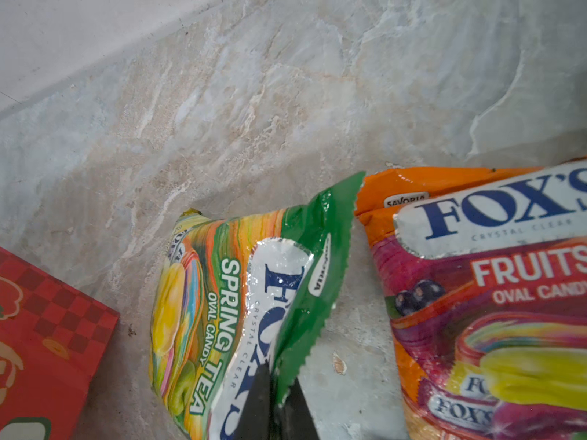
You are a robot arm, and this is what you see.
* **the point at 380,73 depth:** 7.5 in
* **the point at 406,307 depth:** 5.1 in
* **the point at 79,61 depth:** 11.5 in
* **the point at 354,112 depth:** 7.4 in
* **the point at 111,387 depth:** 7.6 in
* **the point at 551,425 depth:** 4.4 in
